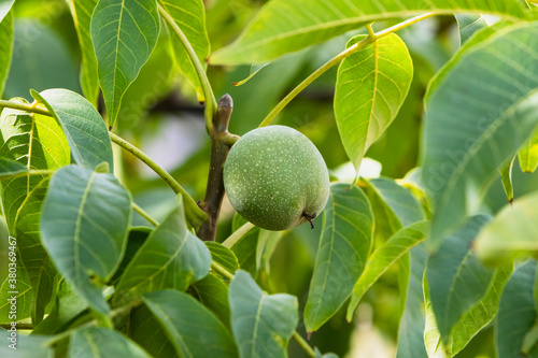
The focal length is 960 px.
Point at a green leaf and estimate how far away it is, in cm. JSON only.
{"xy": [339, 253], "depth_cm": 43.8}
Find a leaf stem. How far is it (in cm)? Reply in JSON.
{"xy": [336, 60], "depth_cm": 41.5}
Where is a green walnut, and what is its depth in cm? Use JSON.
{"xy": [277, 177], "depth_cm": 39.9}
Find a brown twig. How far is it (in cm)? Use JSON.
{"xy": [216, 167], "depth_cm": 43.1}
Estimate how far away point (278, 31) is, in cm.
33.6
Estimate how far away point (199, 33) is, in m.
0.466
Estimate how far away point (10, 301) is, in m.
0.409
